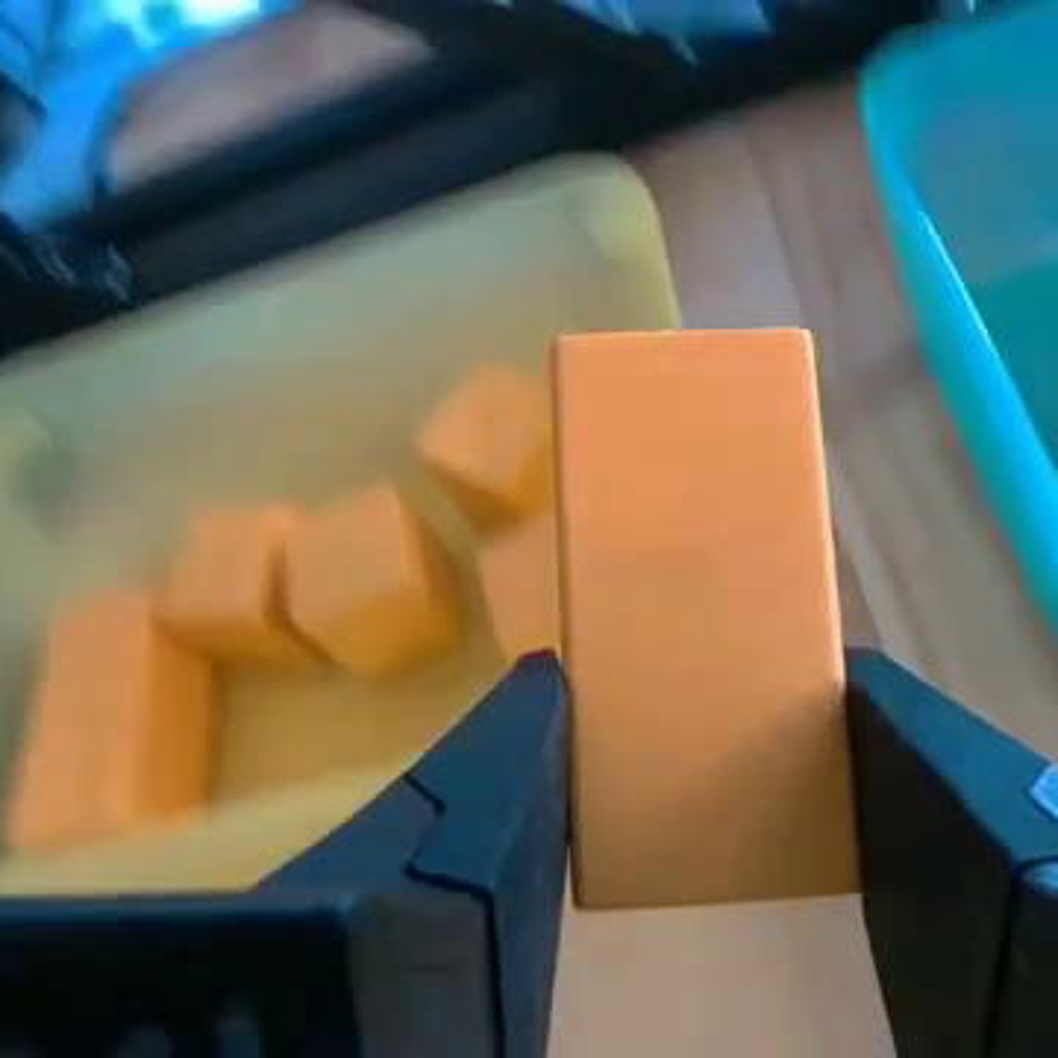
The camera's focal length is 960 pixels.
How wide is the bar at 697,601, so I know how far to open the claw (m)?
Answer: 0.029 m
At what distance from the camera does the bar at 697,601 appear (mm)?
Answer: 100 mm
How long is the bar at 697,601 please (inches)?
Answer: 2.4 in
